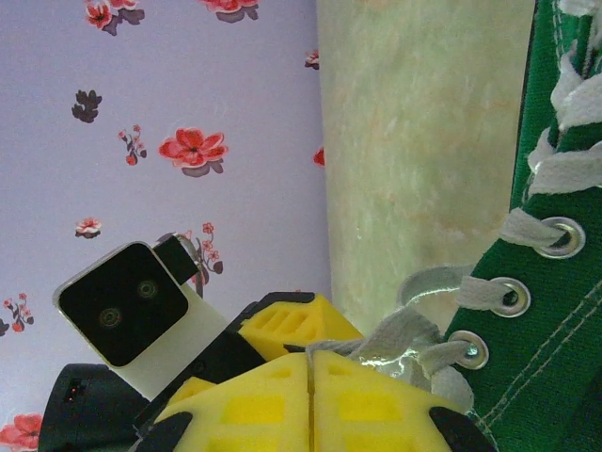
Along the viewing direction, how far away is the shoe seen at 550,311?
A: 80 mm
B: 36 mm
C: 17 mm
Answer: A: 80 mm
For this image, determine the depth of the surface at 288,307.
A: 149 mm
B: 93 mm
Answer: A: 149 mm
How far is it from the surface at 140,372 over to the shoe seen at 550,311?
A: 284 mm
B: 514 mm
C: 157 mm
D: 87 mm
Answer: C: 157 mm
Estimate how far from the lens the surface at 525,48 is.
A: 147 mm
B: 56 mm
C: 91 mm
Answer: A: 147 mm
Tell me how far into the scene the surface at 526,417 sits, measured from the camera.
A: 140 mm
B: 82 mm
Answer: B: 82 mm
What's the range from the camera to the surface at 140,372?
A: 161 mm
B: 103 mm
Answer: A: 161 mm
